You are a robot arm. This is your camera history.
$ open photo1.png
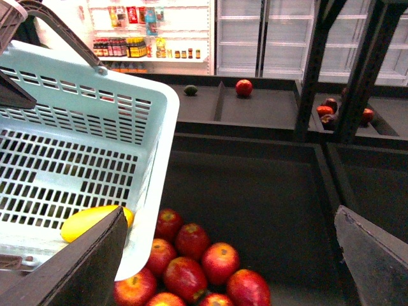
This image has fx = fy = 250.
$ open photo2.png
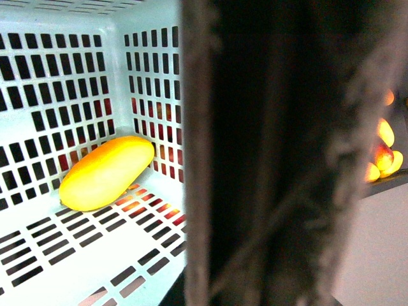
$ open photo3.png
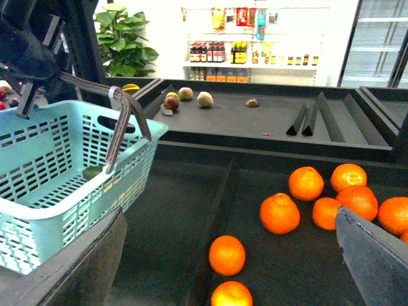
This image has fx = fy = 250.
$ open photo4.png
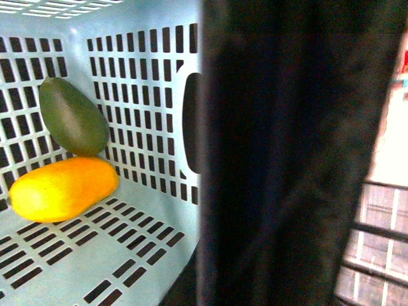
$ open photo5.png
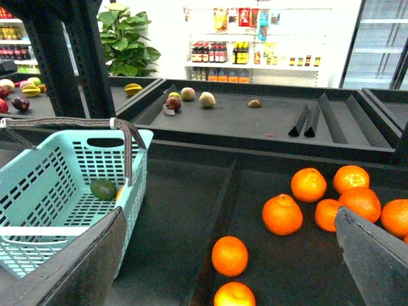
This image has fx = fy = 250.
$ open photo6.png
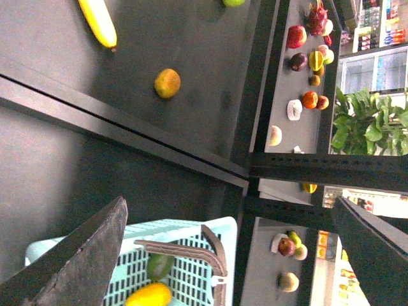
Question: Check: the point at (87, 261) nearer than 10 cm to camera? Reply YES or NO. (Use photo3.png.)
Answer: YES.

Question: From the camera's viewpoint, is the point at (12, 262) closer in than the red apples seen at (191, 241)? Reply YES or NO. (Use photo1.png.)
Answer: YES.

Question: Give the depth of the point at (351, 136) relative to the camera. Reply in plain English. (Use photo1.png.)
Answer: Maybe 84.0 cm.

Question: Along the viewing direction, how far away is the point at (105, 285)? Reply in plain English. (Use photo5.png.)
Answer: I'd estimate 8.3 cm.

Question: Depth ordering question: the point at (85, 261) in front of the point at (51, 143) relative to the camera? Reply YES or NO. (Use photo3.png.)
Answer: YES.

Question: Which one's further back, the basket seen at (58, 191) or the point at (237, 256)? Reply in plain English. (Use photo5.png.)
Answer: The basket seen at (58, 191) is the more distant one.

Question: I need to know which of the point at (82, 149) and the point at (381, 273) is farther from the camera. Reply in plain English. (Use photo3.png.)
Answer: It would be the point at (82, 149).

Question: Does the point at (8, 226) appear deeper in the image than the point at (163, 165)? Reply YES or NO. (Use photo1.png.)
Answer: YES.

